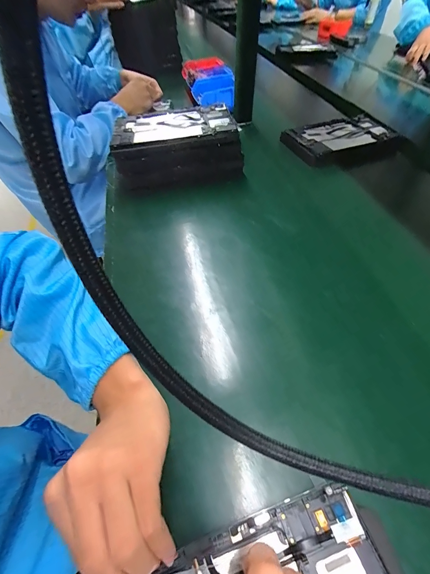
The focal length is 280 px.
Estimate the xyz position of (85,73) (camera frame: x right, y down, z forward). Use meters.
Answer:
(-0.418, -0.690, 0.896)

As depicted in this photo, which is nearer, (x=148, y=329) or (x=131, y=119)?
(x=148, y=329)

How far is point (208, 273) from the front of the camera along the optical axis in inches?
16.83

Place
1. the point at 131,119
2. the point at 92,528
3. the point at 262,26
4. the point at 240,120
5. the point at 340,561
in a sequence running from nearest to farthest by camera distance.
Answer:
the point at 92,528 → the point at 340,561 → the point at 131,119 → the point at 240,120 → the point at 262,26

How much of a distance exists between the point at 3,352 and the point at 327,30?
6.688 ft

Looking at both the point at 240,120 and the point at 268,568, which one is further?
the point at 240,120

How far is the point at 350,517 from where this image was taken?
21.7 centimetres

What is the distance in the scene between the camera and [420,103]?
4.296 ft

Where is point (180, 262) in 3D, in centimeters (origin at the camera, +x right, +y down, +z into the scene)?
(-5.7, -3.9, 45.1)

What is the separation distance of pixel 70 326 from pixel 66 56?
0.87m

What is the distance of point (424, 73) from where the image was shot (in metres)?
0.94

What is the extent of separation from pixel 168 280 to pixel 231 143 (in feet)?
1.04

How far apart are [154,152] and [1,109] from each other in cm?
31.0

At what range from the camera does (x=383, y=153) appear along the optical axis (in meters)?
0.67

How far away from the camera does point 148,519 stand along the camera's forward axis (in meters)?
0.18

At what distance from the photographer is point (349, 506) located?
8.72 inches

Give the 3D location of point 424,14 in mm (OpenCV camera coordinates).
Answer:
(776, -1007, 1026)

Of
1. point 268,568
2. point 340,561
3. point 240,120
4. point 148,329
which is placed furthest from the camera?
point 240,120

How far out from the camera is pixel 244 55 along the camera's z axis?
24.45 inches

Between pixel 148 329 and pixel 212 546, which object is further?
pixel 148 329

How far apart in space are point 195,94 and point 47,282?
2.647 feet

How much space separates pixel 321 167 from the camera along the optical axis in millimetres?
643

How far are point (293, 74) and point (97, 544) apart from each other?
1.93m
